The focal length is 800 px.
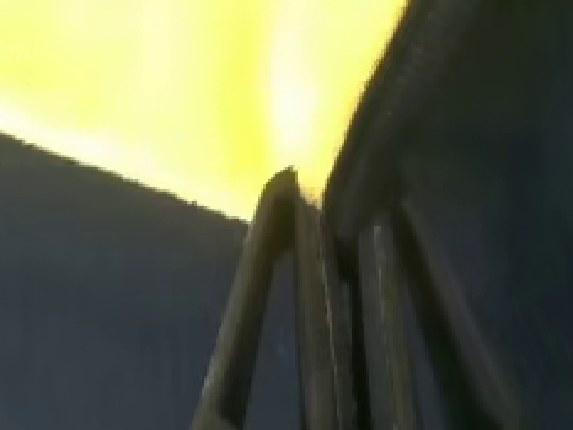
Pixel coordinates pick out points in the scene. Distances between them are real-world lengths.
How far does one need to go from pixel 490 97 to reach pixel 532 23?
0.055ft

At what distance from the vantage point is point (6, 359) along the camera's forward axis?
0.790 ft

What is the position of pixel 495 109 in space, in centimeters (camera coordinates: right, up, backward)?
(4.3, 2.2, -16.7)

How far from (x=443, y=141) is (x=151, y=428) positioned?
12.5 centimetres

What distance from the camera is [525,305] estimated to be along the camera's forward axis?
0.603ft

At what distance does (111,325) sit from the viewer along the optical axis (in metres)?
0.22

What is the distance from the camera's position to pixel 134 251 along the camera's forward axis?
0.21 m

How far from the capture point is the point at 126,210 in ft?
0.67

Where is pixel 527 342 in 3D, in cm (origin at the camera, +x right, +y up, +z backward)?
(5.6, -3.0, -18.8)

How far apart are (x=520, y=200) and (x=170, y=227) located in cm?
8.5

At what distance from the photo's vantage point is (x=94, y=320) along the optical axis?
22.4 centimetres

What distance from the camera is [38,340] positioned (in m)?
0.23

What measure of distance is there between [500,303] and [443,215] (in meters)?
0.03

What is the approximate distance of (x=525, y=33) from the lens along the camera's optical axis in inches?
6.22

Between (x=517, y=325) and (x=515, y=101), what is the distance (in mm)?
54

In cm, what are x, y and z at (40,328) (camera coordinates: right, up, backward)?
(-7.2, -3.3, -23.1)

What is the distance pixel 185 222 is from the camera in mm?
201
